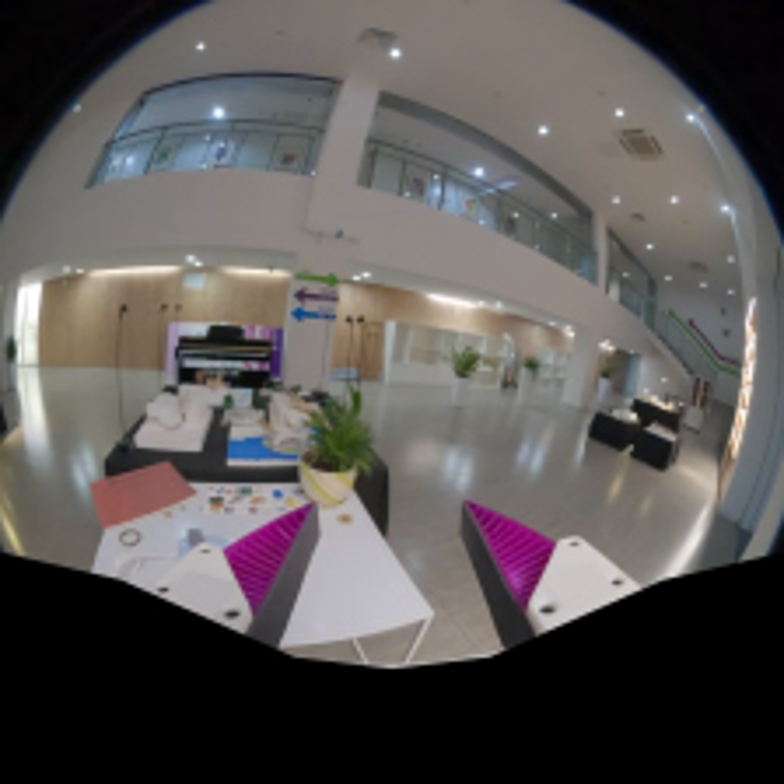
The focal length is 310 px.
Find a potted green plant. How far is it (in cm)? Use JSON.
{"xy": [337, 449], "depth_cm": 84.4}
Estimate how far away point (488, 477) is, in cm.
296.1
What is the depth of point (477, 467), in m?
3.198
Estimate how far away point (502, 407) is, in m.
6.063
